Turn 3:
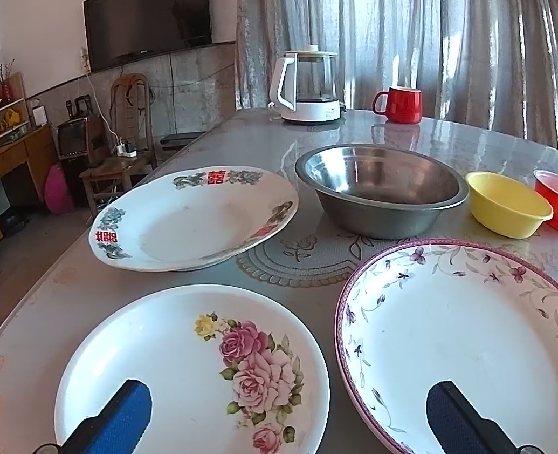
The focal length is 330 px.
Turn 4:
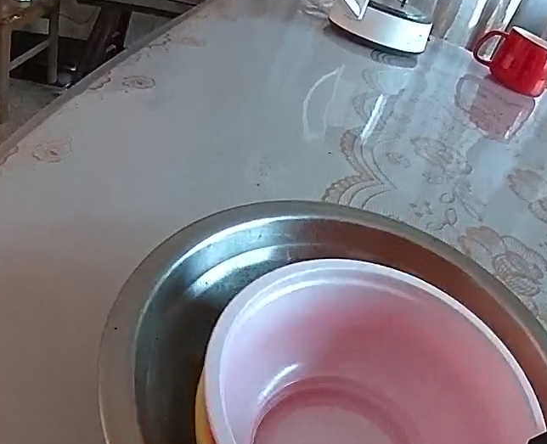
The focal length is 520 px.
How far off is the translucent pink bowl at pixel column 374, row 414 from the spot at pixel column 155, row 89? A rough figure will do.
12 in.
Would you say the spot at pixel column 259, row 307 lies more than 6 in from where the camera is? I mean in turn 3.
Yes.
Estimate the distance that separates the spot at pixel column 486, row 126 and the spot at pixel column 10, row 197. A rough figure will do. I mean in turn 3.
145 in.
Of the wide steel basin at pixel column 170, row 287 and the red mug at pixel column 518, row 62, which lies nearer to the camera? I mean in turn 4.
The wide steel basin.
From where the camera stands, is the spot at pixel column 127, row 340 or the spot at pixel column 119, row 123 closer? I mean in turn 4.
The spot at pixel column 127, row 340.
